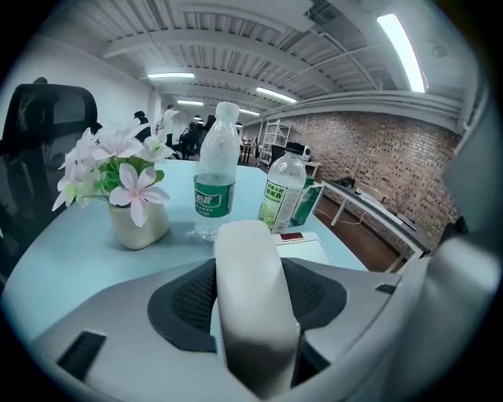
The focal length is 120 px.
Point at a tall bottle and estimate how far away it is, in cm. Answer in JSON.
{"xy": [217, 156], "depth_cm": 15.6}
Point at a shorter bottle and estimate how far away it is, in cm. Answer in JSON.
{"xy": [282, 196], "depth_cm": 18.6}
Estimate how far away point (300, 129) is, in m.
3.972
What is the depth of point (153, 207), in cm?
15.4
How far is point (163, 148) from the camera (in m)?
0.147
